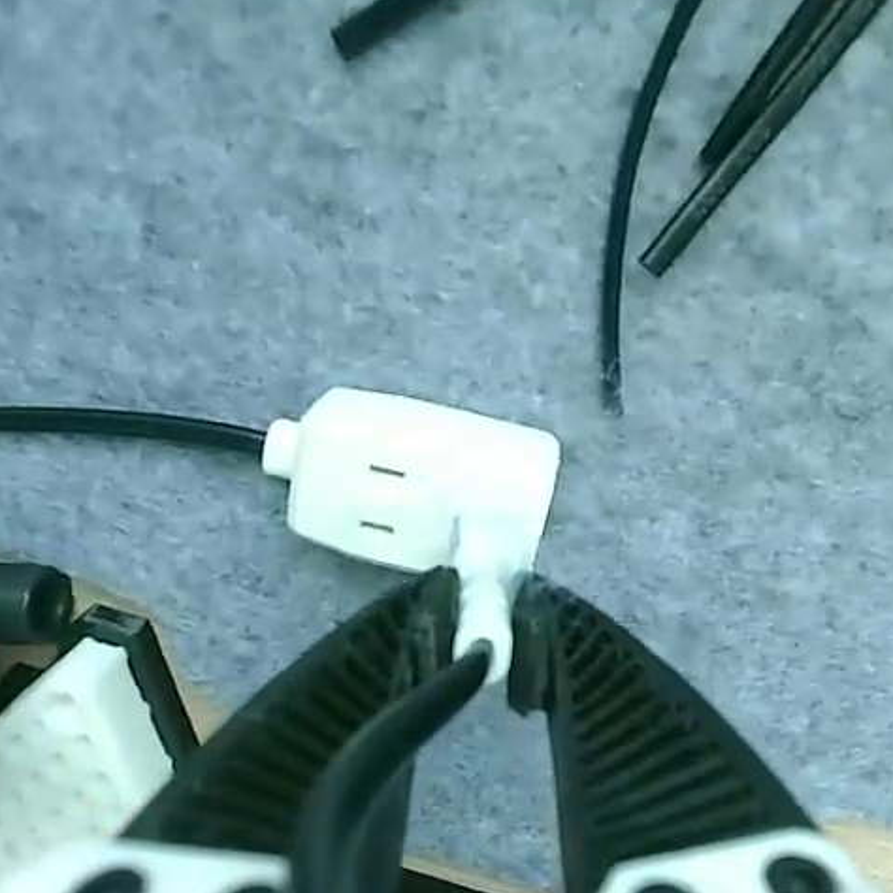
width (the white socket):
3.3 cm
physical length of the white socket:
5.8 cm
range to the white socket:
16.2 cm
